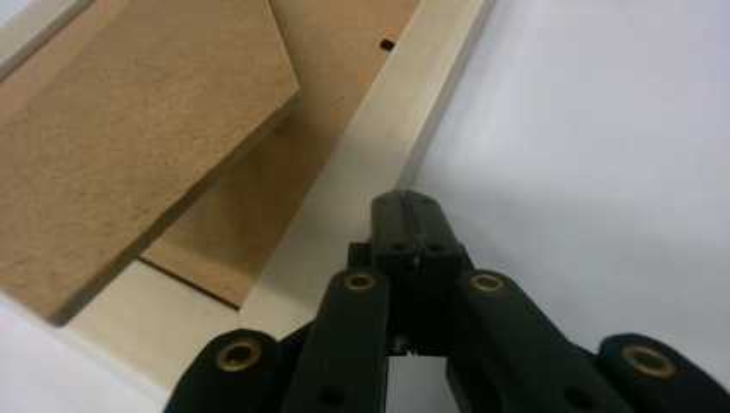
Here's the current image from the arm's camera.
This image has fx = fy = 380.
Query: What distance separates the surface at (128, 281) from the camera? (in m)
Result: 0.115 m from the camera.
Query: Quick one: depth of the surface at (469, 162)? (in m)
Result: About 0.130 m from the camera.
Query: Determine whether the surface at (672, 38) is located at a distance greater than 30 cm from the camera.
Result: No
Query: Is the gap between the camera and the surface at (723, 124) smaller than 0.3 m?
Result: Yes
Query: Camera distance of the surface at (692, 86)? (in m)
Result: Close to 0.133 m.
